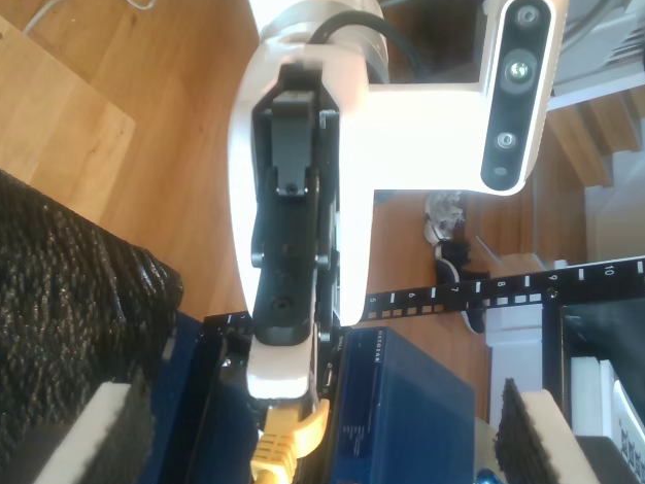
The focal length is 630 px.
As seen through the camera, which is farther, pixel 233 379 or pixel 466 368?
pixel 466 368

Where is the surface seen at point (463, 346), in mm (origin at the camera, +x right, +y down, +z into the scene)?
(623, 463, 2777)

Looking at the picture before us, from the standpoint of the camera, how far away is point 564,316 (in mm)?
520

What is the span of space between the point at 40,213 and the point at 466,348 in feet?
8.068

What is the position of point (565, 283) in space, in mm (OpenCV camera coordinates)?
(202, 35, 523)

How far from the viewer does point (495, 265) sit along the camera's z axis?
320.5 centimetres

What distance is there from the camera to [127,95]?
1.832 m

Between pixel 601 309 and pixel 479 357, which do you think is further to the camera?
pixel 479 357

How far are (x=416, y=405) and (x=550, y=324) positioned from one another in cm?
17.7

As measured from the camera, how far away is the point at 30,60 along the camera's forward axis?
0.677m

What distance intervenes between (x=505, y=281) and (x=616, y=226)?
3774 mm

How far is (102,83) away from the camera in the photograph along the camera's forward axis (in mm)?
1765

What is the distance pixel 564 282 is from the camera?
1.720 ft

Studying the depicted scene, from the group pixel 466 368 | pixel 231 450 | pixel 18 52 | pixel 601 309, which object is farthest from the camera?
pixel 466 368

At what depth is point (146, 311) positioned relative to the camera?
2.092 feet

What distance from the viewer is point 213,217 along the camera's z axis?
2.034 metres

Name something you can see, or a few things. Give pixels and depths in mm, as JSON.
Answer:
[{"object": "numbered rack rail", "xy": [529, 285], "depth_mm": 543}, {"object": "switch", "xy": [405, 409], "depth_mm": 612}]

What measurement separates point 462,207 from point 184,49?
1539mm
